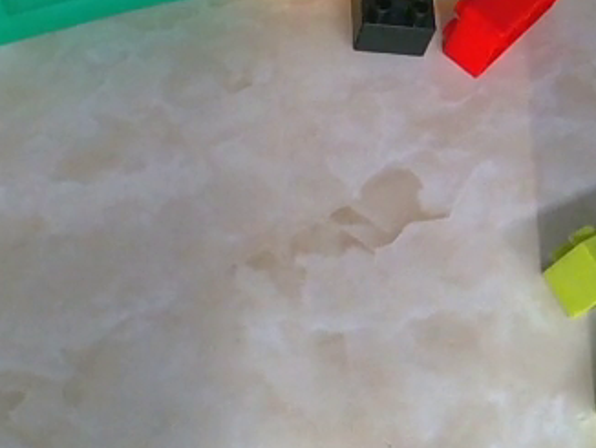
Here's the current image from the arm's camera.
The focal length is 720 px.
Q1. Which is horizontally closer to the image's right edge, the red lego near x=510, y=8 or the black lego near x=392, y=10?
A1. The red lego

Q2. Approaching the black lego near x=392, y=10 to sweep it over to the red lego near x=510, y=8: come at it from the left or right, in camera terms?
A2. Left

